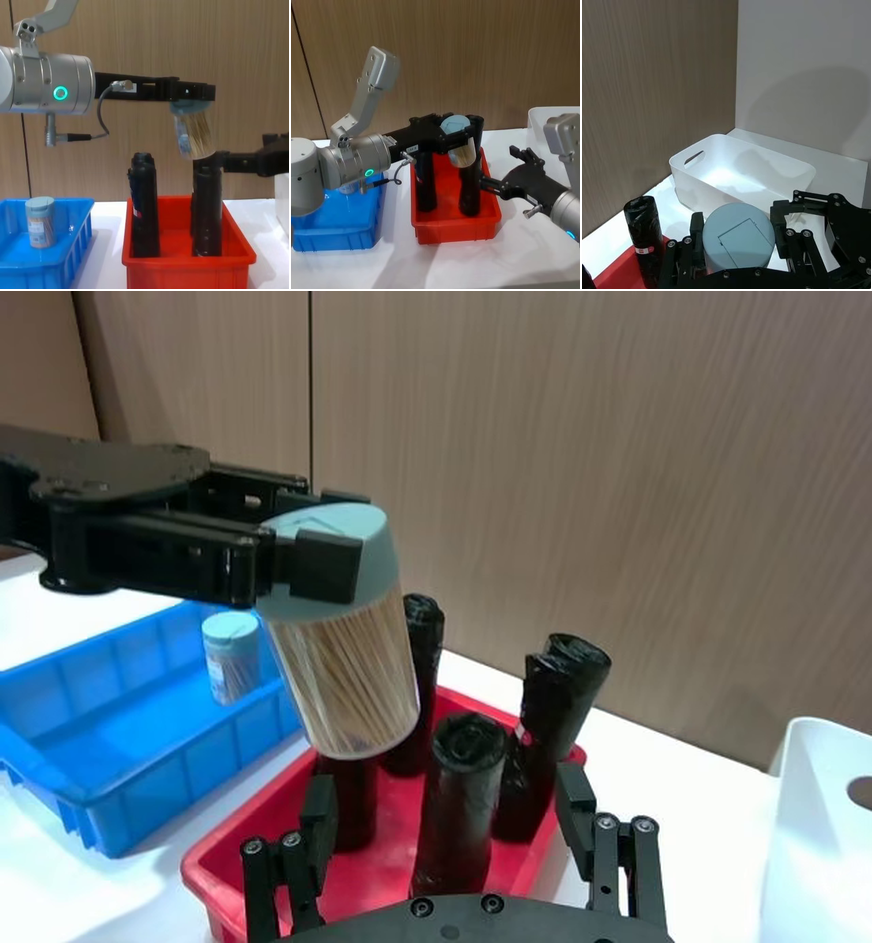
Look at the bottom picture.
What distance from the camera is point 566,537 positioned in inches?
21.05

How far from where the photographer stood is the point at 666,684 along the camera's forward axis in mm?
542

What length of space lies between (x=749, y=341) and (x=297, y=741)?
1.624 feet

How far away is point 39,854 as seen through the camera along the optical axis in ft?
1.21

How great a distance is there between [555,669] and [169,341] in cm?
66.5

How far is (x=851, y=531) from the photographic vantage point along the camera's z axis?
0.42 metres

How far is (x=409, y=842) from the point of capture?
40.8 centimetres

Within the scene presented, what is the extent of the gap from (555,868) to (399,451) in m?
0.44

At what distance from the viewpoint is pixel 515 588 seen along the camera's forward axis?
1.918 feet

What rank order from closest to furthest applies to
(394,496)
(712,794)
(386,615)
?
(386,615), (712,794), (394,496)

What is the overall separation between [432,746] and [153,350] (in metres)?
0.71

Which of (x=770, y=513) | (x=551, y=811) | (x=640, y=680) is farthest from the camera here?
(x=640, y=680)

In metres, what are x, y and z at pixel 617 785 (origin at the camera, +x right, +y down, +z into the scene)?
(0.169, 0.155, 0.490)

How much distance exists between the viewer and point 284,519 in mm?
184

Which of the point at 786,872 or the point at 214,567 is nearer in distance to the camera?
the point at 214,567

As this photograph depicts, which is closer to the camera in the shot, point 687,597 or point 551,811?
point 551,811

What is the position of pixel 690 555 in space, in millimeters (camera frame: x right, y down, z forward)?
(232, -57, 483)

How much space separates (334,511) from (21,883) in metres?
0.36

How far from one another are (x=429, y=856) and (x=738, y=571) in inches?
14.32

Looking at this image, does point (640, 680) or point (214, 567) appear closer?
point (214, 567)

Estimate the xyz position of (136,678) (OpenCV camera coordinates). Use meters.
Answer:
(-0.289, 0.059, 0.519)

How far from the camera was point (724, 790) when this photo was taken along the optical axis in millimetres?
497

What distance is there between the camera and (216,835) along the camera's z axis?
316 millimetres
